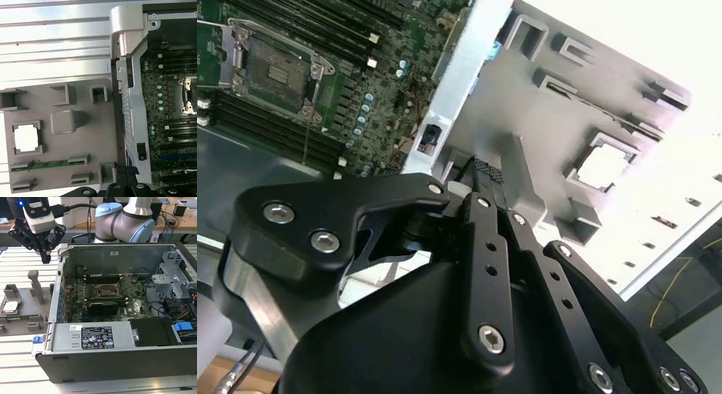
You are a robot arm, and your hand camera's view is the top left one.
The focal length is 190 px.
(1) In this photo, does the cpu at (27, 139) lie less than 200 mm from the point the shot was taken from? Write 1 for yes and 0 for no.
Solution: 0
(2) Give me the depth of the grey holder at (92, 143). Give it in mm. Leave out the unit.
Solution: 366
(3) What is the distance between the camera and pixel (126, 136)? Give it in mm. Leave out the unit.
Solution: 290
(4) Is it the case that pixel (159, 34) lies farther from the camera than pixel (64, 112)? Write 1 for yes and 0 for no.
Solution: 1
